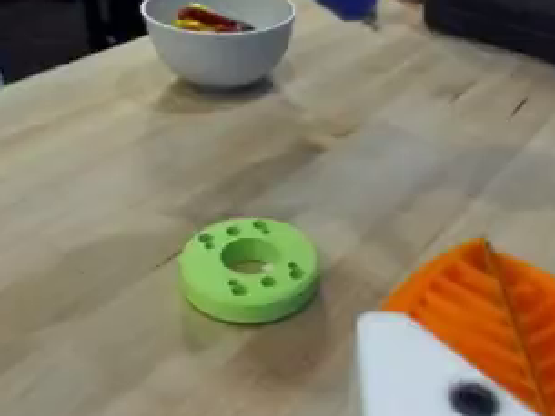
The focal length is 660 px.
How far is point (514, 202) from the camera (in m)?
0.533
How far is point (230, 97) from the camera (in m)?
0.661
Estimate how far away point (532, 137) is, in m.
0.626
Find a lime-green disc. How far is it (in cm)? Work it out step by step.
Pixel: (248, 260)
Endpoints: (181, 270), (317, 270)
Apparent span = 317 - 181 = 136 px
True span ≈ 8.5 cm
Distance = focal length * true span / apparent span = 660 * 8.5 / 136 = 41.2 cm
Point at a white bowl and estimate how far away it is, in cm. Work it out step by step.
Pixel: (215, 59)
Endpoints: (148, 30), (287, 41)
Apparent span = sqrt((287 - 148)^2 + (41 - 30)^2) = 139 px
True span ≈ 13.0 cm
Distance = focal length * true span / apparent span = 660 * 13.0 / 139 = 61.7 cm
